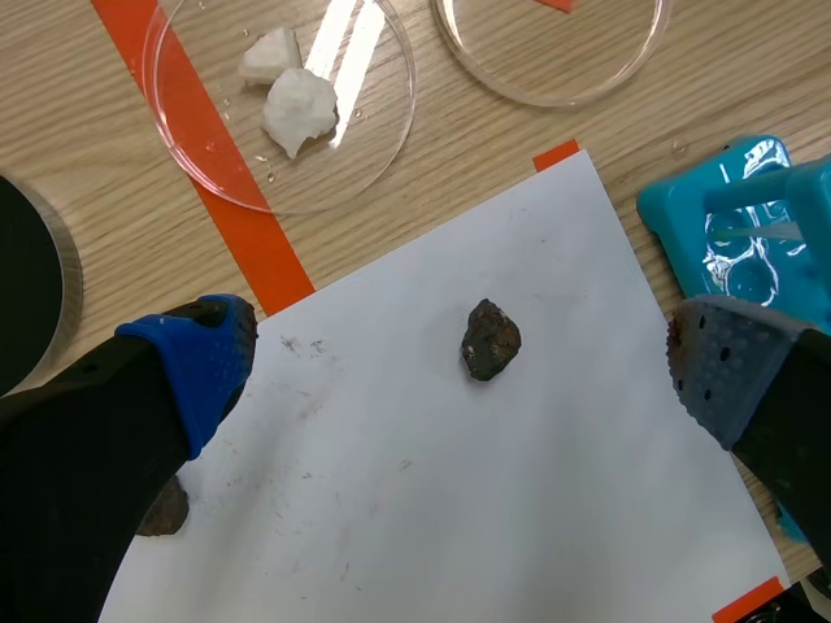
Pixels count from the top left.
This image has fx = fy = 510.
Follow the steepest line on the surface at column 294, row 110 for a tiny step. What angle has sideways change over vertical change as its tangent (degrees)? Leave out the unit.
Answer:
65
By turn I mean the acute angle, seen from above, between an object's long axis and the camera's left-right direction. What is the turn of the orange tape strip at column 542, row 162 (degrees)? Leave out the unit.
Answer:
27
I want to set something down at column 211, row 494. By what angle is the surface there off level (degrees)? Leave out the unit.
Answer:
0
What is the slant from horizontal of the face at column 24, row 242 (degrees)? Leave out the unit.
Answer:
13
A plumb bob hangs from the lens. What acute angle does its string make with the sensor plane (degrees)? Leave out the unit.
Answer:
83
